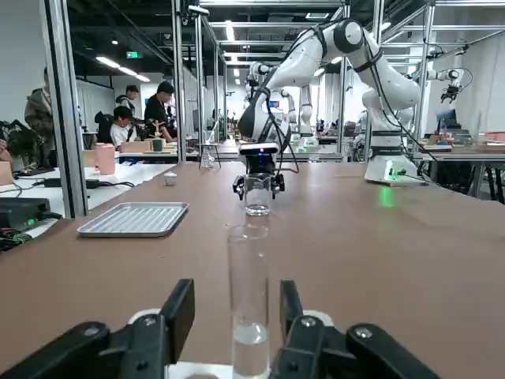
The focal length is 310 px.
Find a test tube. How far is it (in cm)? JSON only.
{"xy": [248, 301], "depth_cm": 12.5}
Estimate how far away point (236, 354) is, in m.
0.13
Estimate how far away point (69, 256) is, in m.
0.54
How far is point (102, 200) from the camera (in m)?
0.98
